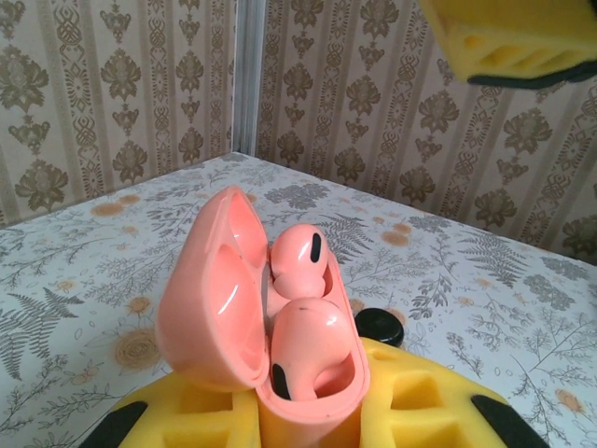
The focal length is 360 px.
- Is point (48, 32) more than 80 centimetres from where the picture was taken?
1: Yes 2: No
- 2: No
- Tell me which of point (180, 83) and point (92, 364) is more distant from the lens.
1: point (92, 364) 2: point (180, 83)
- 2: point (180, 83)
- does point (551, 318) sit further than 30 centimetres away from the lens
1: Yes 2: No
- 1: Yes
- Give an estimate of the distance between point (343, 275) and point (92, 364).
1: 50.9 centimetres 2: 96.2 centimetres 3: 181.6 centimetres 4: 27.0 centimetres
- 4: 27.0 centimetres
